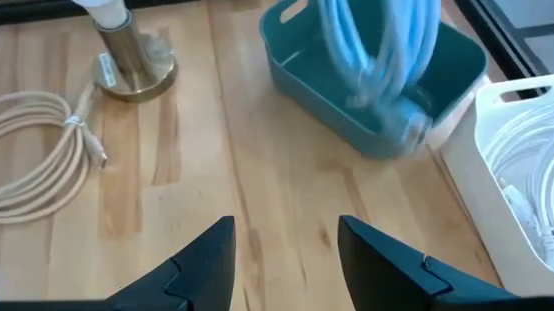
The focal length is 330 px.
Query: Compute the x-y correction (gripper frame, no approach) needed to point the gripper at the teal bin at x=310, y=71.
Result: It's 47 mm to the right and 39 mm up in the gripper's frame.
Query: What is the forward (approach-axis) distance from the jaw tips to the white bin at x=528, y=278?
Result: 123 mm.
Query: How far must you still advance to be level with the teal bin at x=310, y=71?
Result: 323 mm forward.
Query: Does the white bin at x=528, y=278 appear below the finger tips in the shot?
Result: Yes.
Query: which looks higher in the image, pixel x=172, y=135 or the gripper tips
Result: Pixel x=172, y=135 is higher in the image.
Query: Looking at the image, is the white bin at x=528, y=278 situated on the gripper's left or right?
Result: Pretty sure it's right.
